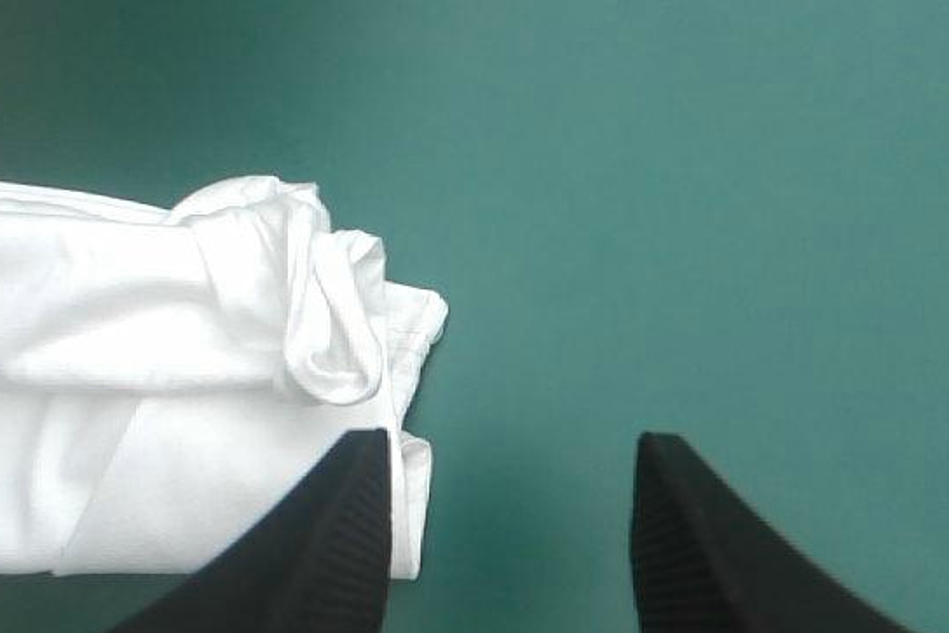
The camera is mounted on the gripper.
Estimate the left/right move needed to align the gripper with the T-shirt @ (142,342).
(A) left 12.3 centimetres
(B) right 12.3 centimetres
(A) left 12.3 centimetres

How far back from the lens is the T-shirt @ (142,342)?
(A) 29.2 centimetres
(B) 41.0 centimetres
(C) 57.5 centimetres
(A) 29.2 centimetres

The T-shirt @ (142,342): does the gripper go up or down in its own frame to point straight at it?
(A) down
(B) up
(A) down

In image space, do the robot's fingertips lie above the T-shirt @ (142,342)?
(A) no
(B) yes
(A) no

